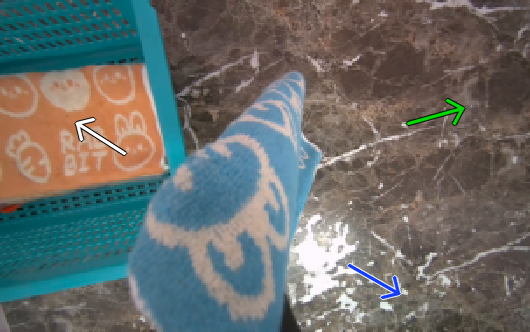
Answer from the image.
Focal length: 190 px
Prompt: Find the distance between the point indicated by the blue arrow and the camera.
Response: 12.2 inches.

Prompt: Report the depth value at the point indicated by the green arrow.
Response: 10.8 inches.

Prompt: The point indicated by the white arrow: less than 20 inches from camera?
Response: Yes.

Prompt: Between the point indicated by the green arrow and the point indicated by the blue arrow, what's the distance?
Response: 11.4 inches.

